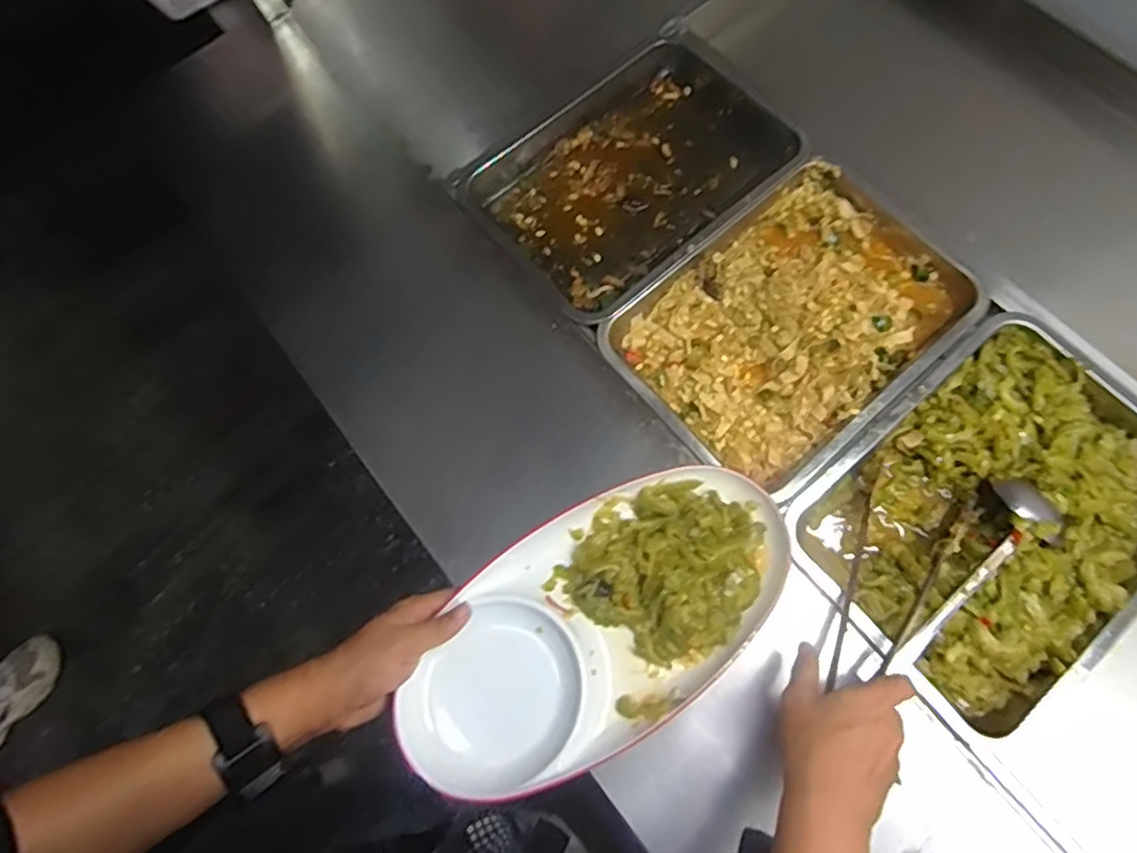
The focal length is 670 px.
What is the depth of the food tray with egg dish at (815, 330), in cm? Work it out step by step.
Opposite edges: (679, 439), (905, 226)
Real span ≈ 32.9 cm
Apparent span = sqrt((905 - 679)^2 + (439 - 226)^2) = 311 px
Depth = focal length * real span / apparent span = 670 * 32.9 / 311 = 70.9 cm
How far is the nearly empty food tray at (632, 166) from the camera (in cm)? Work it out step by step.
Opposite edges: (520, 259), (734, 81)
Real span ≈ 32.9 cm
Apparent span = sqrt((734 - 520)^2 + (259 - 81)^2) = 278 px
Depth = focal length * real span / apparent span = 670 * 32.9 / 278 = 79.3 cm
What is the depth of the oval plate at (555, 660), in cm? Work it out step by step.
Opposite edges: (406, 763), (776, 504)
Real span ≈ 37.2 cm
Apparent span = sqrt((776 - 406)^2 + (763 - 504)^2) = 452 px
Depth = focal length * real span / apparent span = 670 * 37.2 / 452 = 55.1 cm
